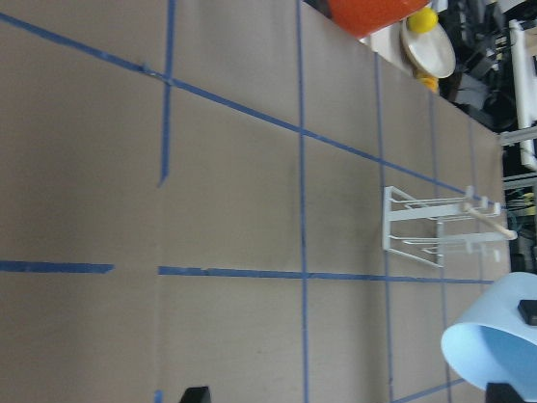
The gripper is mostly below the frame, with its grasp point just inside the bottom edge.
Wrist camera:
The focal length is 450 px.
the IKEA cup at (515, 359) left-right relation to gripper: right
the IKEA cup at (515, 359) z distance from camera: 428 millimeters
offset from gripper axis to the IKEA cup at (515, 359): right: 181 millimeters; down: 93 millimeters
